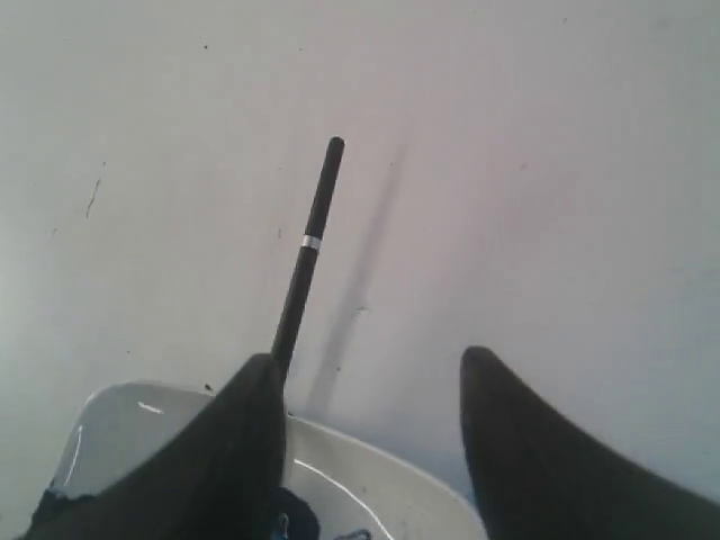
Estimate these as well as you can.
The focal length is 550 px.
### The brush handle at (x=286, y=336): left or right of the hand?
Left.

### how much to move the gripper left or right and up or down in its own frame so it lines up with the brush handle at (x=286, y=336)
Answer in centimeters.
Left by 3.9 cm; down by 7.6 cm.

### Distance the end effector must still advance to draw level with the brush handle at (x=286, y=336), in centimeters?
16.1 cm.

